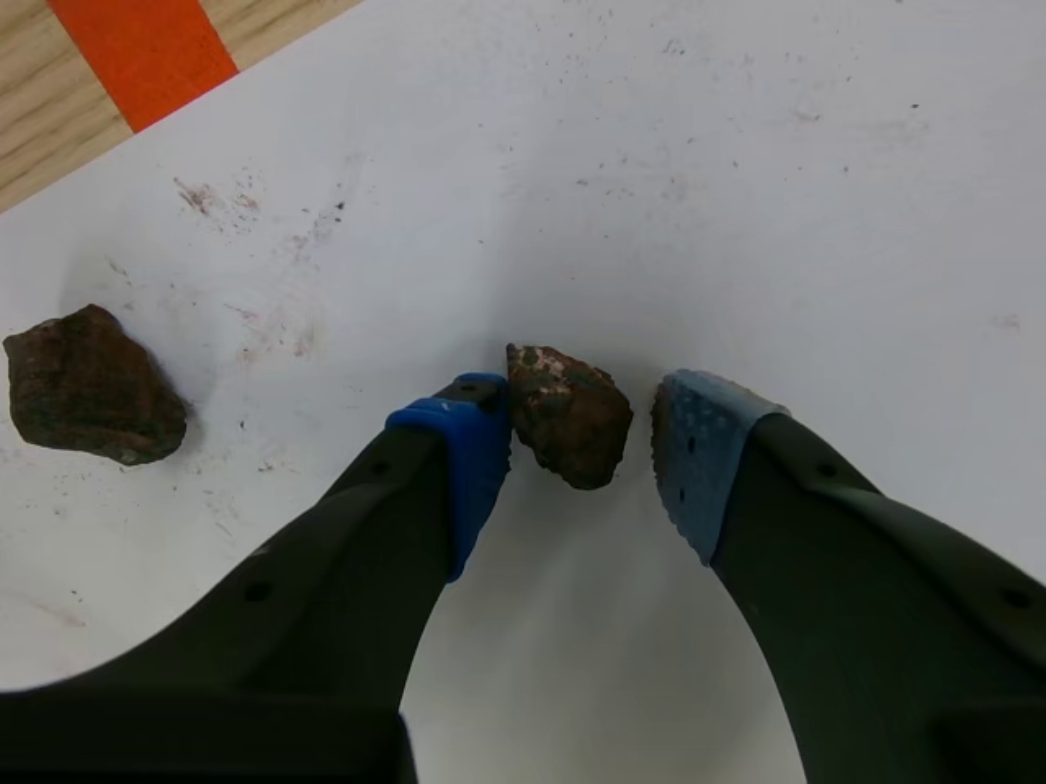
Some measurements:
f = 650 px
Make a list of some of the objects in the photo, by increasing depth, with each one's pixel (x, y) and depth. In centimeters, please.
- orange tape strip: [152, 57], 9.6 cm
- brown rock: [77, 383], 10.1 cm
- brown rock: [576, 422], 11.9 cm

